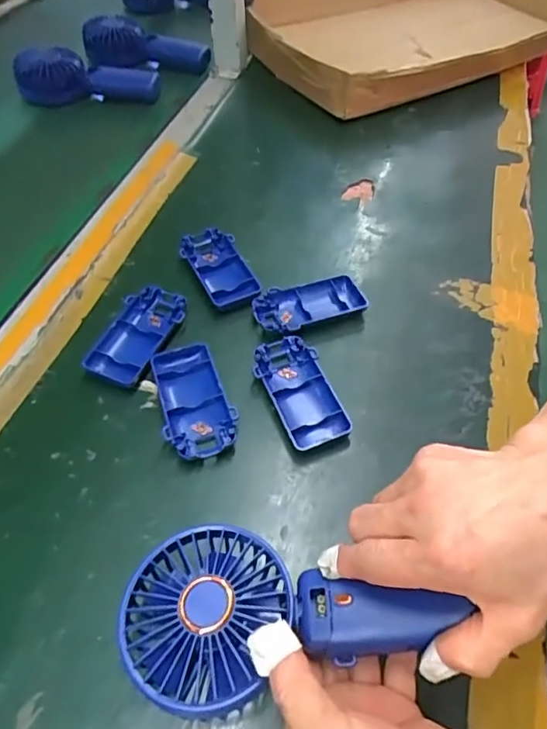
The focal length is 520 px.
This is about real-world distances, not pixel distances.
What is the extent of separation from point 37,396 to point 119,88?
50.6cm

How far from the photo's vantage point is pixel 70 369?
1.363 ft

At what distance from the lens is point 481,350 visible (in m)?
0.42

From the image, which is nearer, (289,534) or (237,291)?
(289,534)

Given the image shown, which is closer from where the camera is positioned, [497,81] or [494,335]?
[494,335]

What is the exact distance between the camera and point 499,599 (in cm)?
22.4

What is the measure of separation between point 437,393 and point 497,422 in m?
0.05

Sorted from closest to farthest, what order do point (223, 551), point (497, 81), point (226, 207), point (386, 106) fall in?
point (223, 551)
point (226, 207)
point (386, 106)
point (497, 81)

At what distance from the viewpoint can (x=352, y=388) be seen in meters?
0.39

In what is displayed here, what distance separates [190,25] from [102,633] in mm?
1064

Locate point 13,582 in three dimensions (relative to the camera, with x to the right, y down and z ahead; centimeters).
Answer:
(-15.3, 12.8, 31.9)

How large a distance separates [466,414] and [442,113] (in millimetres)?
556

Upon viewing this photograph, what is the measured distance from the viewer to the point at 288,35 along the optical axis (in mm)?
812

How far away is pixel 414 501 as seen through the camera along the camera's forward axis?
240mm

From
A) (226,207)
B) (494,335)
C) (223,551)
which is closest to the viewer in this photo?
(223,551)

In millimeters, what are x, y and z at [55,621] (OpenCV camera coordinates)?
(-124, 146, 308)

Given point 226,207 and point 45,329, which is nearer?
point 45,329

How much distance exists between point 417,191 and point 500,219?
0.10m

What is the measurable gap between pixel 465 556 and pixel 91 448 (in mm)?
259

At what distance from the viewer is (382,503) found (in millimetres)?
264

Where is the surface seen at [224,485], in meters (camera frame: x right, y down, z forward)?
(-0.033, 0.081, 0.356)

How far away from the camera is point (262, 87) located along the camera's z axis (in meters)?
0.73

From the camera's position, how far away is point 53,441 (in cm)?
37.4
